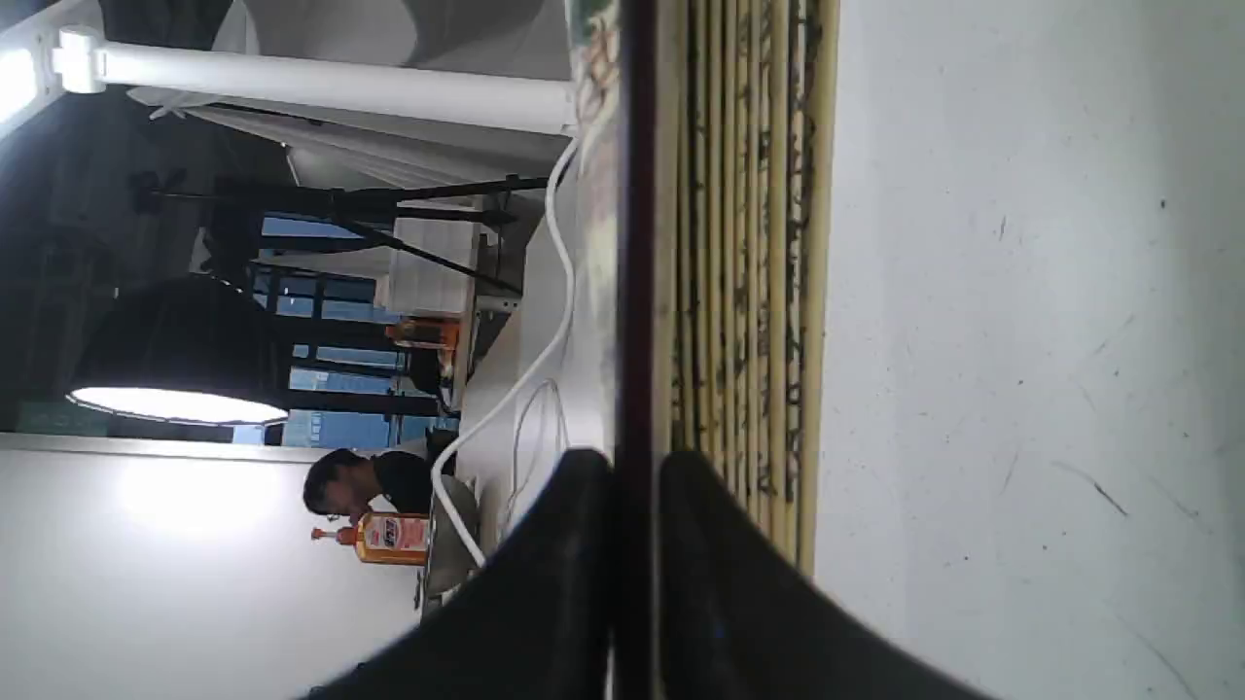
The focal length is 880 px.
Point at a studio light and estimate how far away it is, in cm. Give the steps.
Location: (174, 402)
Edge pixels: (175, 422), (186, 275)
Size in pixels = √((186 - 175)² + (422 - 275)²) = 147 px
Real size ≈ 58.9 cm
Distance = focal length · real size / size in pixels = 880 · 58.9 / 147 = 352.6 cm
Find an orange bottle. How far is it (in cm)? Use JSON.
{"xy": [390, 538], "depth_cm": 177.9}
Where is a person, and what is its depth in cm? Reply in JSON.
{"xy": [339, 482], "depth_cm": 304.3}
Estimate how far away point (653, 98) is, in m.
0.104
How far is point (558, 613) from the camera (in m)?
0.077
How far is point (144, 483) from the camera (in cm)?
348.9
